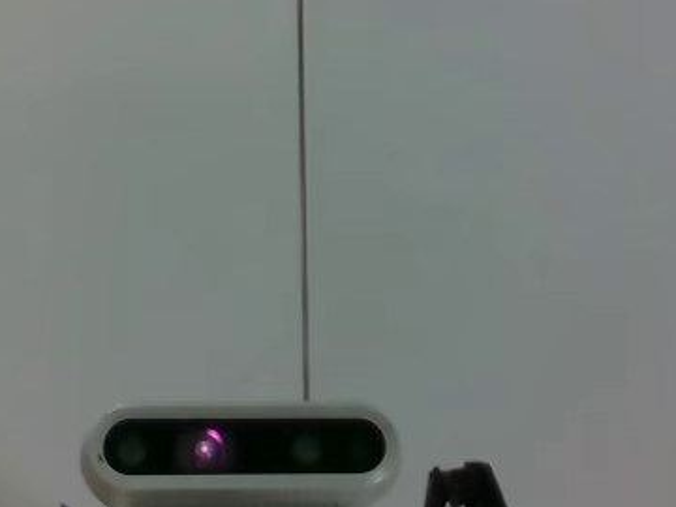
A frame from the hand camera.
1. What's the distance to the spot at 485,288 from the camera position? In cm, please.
Approximately 76.7 cm
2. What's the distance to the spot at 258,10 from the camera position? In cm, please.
Approximately 74.4 cm
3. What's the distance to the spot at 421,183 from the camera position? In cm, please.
Approximately 76.0 cm
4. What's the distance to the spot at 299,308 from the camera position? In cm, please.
Approximately 74.1 cm
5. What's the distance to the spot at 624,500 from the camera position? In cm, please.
Approximately 77.9 cm
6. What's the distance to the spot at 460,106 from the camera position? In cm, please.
Approximately 76.5 cm
